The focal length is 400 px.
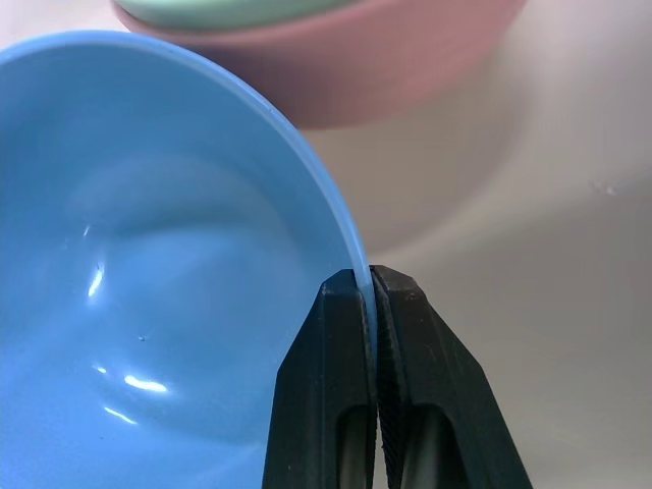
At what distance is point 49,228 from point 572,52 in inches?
7.51

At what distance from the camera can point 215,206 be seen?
125mm

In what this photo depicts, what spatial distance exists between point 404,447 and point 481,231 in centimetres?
10.2

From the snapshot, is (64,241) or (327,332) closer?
(327,332)

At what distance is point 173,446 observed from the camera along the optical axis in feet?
0.431

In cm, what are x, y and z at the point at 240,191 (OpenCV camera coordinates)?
(-2.5, -1.6, 12.0)

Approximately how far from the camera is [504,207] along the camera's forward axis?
5.70 inches

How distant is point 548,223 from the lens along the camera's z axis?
0.455ft

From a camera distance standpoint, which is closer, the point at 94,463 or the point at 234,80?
the point at 234,80

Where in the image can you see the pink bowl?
[368, 61]

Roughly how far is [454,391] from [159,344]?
0.354 feet

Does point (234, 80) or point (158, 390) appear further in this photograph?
point (158, 390)

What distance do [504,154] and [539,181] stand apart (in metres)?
0.016

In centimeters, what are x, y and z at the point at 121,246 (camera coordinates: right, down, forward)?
(-6.9, 0.0, 13.6)

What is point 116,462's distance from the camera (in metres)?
0.130

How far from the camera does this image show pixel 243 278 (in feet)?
0.418

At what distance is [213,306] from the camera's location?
0.132m

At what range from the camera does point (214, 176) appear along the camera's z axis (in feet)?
0.392
